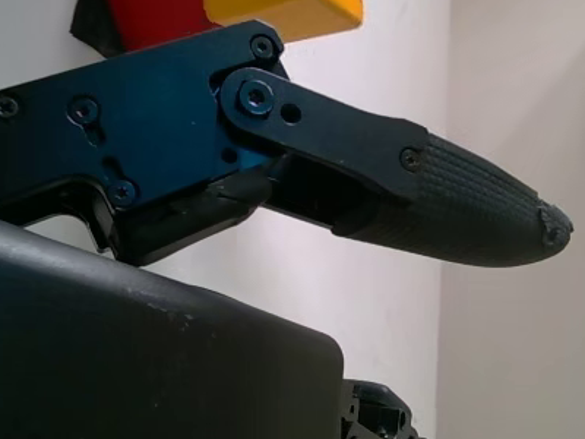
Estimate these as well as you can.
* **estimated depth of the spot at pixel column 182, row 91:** 8.6 centimetres
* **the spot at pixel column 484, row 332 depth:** 56.5 centimetres
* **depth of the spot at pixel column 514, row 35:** 66.1 centimetres
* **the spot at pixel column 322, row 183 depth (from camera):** 9.7 centimetres
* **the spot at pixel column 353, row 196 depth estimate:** 9.7 centimetres
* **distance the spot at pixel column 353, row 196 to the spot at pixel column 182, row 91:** 3.3 centimetres
